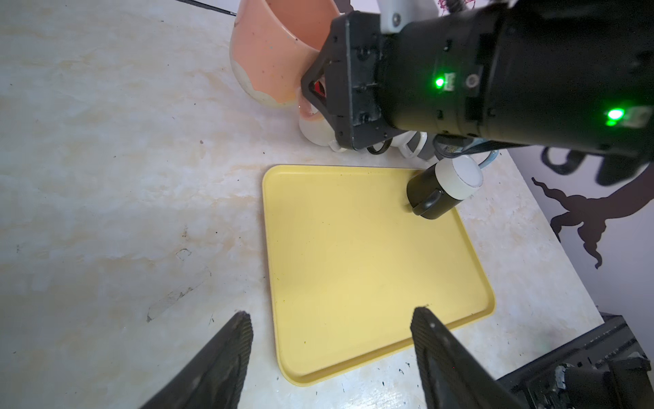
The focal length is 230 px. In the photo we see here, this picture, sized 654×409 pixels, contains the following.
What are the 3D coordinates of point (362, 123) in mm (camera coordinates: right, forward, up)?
(19, 137, 40)

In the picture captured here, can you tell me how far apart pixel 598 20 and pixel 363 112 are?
9.2 centimetres

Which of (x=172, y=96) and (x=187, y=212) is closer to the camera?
(x=187, y=212)

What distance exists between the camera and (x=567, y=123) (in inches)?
3.32

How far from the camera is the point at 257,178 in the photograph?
0.35 m

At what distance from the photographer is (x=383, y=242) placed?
38.0cm

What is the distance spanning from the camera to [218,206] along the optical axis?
1.024 ft

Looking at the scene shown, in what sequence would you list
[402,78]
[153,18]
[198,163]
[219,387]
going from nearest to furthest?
[219,387]
[402,78]
[198,163]
[153,18]

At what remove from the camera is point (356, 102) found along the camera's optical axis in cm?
12.9

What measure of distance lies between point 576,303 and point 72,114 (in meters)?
0.95

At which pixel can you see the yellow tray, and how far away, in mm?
(353, 248), 356 mm

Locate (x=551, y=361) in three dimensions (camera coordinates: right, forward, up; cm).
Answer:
(38.9, 40.3, -27.5)

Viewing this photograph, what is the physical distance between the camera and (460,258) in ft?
1.40

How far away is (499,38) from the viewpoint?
0.09 meters

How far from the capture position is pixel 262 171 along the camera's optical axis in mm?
358

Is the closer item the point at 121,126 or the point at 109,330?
the point at 109,330

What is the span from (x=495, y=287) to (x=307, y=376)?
380 millimetres

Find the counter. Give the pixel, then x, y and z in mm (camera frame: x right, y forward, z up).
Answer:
[106,177], at (-275, 278, 19)

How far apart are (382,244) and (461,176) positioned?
0.16 m
